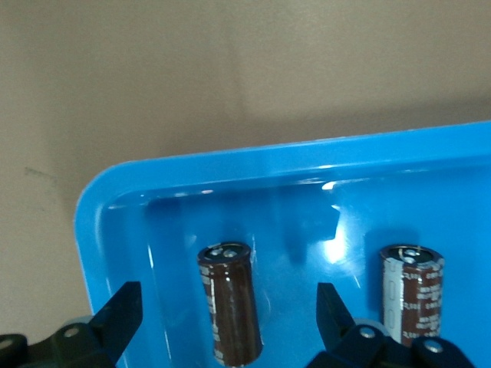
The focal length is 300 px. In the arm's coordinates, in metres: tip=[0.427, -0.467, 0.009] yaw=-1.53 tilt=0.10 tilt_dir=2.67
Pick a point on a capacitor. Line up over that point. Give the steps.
Capacitor: at (230, 302)
Going straight down, the gripper lands at: (229, 299)
Gap right in the image ≈ 0.002 m
Gap up in the image ≈ 0.006 m
Image right, in the arm's axes = (cos(yaw), sin(yaw)) = (cos(-1.53), sin(-1.53)) = (0.041, -0.999)
Image up, in the arm's axes = (-sin(yaw), cos(yaw)) = (0.999, 0.041)
Move = gap right × image right + gap up × image up = 0.002 × (0.041, -0.999) + 0.006 × (0.999, 0.041) = (0.006, -0.002) m
Target = tip + move = (0.427, -0.467) + (0.006, -0.002) = (0.433, -0.469) m
Distance to move = √(0.006² + (-0.002)²) = 0.006 m
Lined up before moving (within 0.02 m)? 0.006 < 0.02, so yes
